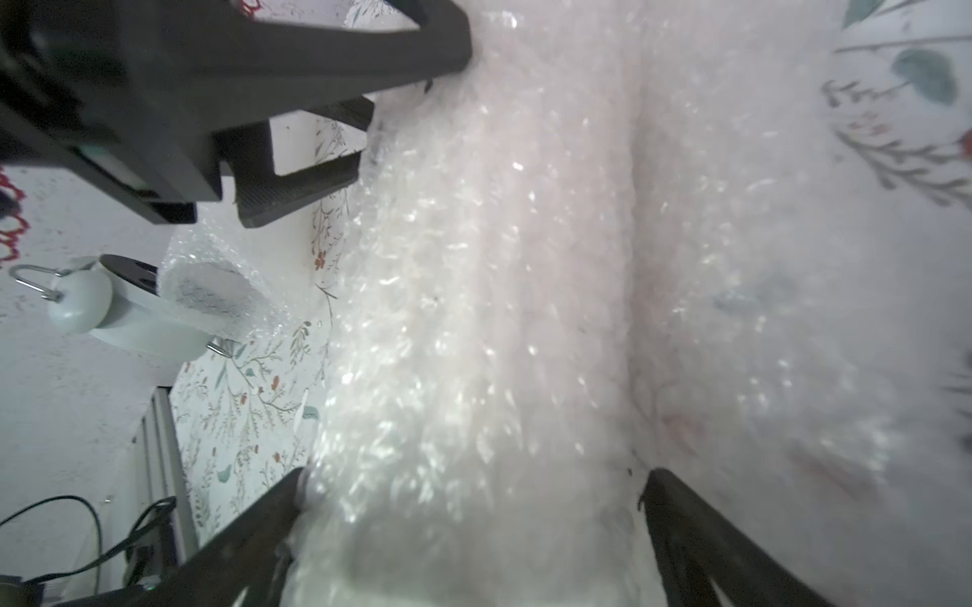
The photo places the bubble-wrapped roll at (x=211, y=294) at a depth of 0.287 m.
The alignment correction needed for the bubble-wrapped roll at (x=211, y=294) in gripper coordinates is 0.231 m to the left and 0.038 m down.
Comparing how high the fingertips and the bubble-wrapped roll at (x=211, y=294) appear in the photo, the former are lower.
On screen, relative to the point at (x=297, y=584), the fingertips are higher.
